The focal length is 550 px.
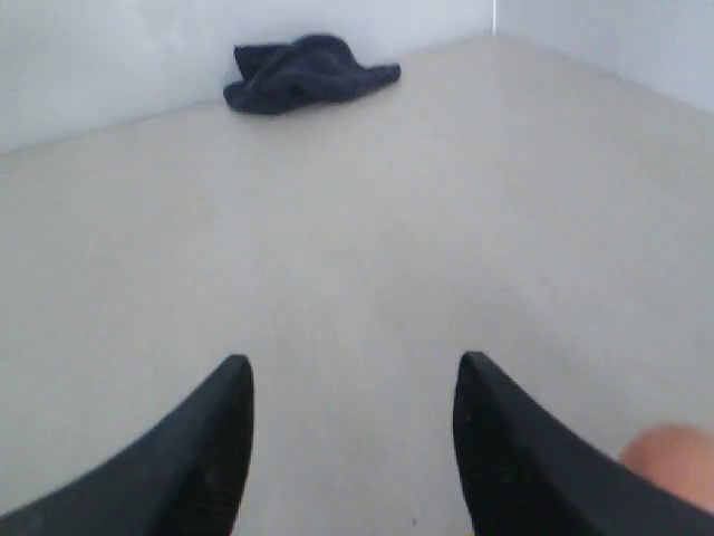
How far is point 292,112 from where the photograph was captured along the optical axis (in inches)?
25.19

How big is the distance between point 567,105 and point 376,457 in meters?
0.43

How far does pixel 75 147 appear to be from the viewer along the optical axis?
63.2cm

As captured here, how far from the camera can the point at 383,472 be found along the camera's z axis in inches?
9.73

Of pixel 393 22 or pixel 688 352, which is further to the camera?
pixel 393 22

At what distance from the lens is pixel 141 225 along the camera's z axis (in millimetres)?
462

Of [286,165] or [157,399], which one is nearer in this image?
[157,399]

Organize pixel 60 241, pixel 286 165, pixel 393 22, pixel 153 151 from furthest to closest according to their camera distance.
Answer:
pixel 393 22 > pixel 153 151 > pixel 286 165 > pixel 60 241

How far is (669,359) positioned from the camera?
0.28 meters

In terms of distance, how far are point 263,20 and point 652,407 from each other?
1.963 ft

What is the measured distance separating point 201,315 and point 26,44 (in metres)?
0.44

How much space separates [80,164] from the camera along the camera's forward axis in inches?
23.17

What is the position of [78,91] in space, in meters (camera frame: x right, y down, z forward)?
(-0.320, -0.178, 0.644)

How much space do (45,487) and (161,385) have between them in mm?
70

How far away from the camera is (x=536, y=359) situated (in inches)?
11.36

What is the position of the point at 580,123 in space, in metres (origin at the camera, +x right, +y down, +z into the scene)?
(0.207, -0.111, 0.507)

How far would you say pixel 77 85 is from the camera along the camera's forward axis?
64.0cm

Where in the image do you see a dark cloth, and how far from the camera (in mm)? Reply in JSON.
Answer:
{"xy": [307, 74], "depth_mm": 622}
